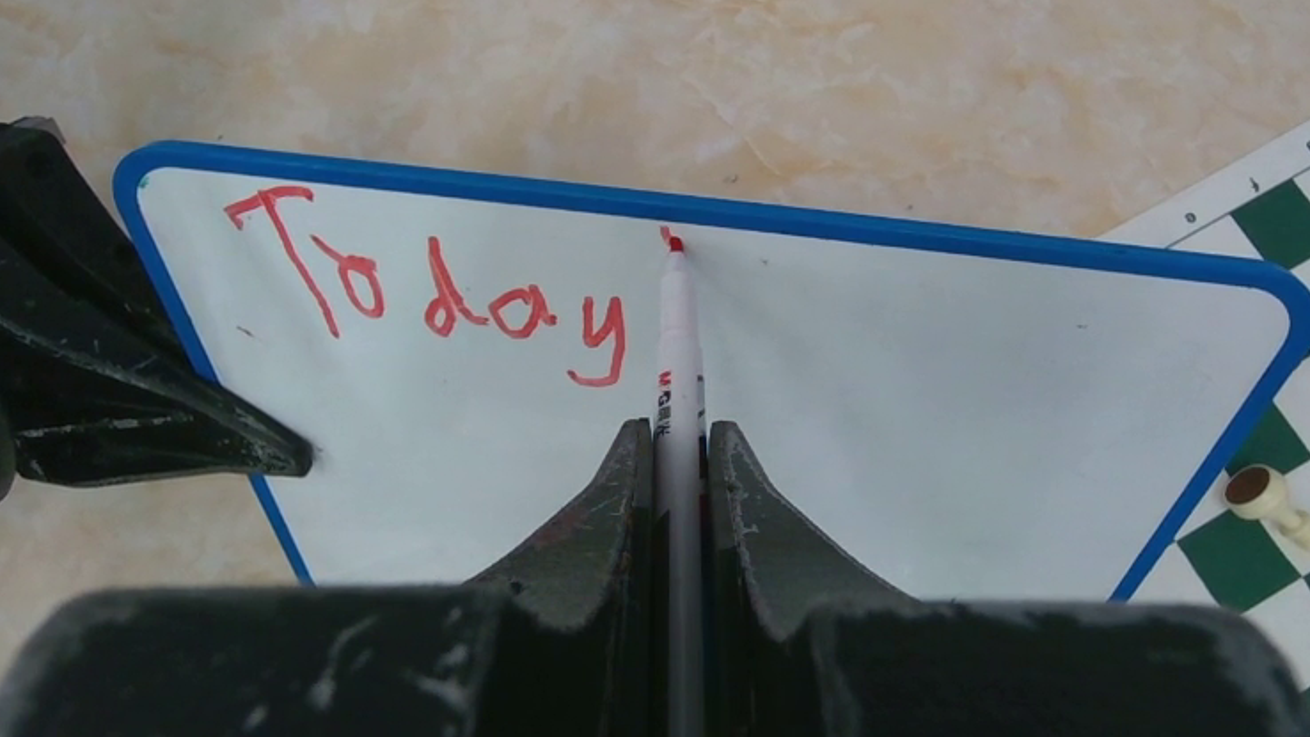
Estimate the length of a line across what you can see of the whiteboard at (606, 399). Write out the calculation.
Physical size ≈ 30.3 cm
Opposite edges: (193, 355), (1220, 466)
Apparent size = √((1220 - 193)² + (466 - 355)²) = 1033 px
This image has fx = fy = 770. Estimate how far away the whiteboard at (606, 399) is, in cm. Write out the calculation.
Depth = focal length × physical size / apparent size = 770 × 30.3 / 1033 = 22.6 cm
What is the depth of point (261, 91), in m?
0.394
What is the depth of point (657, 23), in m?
0.394
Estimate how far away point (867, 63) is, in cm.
38.5
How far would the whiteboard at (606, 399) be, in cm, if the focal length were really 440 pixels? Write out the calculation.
Depth = focal length × physical size / apparent size = 440 × 30.3 / 1033 = 12.9 cm
